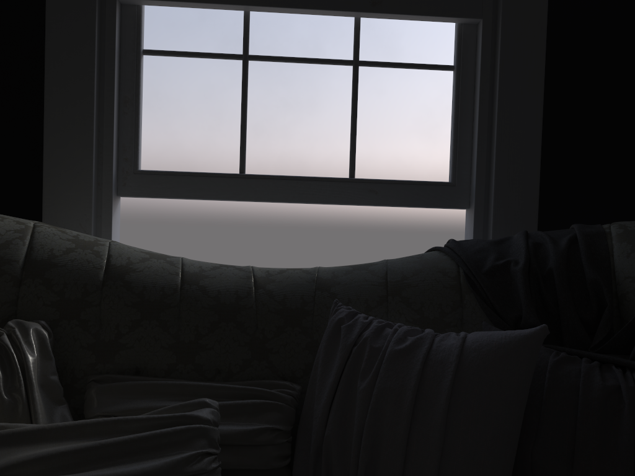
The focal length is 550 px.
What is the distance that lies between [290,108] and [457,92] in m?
0.66

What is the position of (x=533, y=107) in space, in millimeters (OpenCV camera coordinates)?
(818, -536, 2081)

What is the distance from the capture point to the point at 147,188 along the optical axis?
2.09 meters

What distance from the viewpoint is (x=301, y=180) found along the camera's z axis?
2122mm

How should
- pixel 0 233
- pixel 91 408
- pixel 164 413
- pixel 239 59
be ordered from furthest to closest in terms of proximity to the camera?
pixel 239 59
pixel 0 233
pixel 91 408
pixel 164 413

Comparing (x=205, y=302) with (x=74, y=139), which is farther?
(x=74, y=139)

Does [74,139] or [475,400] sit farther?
[74,139]

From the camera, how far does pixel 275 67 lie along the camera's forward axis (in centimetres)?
213

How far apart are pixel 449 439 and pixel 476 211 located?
1.18 m

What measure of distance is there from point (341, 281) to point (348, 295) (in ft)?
0.19

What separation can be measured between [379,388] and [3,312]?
3.20ft

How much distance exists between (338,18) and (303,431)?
1.56 m

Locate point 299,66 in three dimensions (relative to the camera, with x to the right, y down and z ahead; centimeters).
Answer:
(-7, -71, 213)

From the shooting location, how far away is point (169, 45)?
2101mm

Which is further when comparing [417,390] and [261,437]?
[261,437]

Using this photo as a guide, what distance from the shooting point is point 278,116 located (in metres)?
2.13

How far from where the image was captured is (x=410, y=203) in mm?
2150

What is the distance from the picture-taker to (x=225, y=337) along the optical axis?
1.49m

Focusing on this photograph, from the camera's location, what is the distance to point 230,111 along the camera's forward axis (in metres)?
2.12

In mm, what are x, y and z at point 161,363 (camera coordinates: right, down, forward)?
(-410, 302, 1447)

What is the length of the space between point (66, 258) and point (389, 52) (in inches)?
55.4

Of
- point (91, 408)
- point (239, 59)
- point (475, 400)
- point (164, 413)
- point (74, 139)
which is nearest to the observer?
point (475, 400)

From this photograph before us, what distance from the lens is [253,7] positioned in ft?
6.71
